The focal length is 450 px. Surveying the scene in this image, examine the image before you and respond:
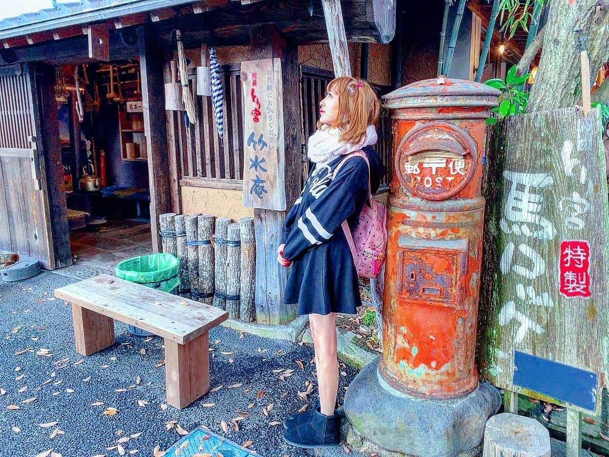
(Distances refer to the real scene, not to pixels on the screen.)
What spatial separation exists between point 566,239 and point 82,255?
736 centimetres

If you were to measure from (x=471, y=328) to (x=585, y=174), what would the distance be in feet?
3.75

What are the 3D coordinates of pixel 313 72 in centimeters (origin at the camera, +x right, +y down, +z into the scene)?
(10, -178, 514)

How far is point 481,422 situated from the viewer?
2912 millimetres

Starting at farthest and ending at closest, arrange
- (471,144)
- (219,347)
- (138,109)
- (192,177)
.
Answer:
(138,109) → (192,177) → (219,347) → (471,144)

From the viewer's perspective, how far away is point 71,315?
5562mm

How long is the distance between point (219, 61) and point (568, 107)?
381 centimetres

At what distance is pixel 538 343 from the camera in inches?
110

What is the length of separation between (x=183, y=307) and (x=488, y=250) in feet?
8.20

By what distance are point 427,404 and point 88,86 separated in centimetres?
1078

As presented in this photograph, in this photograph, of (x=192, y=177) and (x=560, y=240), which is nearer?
(x=560, y=240)

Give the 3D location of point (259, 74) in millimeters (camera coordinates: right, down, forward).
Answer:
(-447, -1531, 4473)

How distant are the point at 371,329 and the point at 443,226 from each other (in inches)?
92.1

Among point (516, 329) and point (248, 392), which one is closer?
point (516, 329)

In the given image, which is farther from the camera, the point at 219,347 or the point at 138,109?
the point at 138,109

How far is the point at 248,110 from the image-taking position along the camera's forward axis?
4625mm

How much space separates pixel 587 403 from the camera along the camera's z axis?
2633 millimetres

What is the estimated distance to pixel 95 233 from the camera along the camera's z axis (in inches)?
366

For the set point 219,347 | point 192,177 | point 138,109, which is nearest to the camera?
point 219,347

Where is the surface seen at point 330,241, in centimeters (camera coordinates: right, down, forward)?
(17, 9, 289)

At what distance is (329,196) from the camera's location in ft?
9.03

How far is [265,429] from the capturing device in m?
3.35

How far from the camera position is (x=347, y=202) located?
273cm
